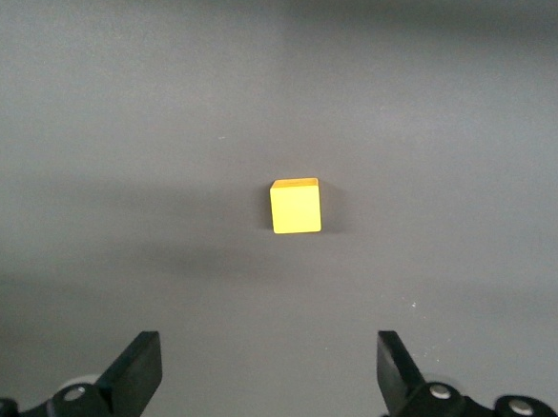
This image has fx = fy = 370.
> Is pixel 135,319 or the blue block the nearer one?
Not in this picture.
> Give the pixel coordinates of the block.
296,206
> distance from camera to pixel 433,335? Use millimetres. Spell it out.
Four hundred sixty-three millimetres.
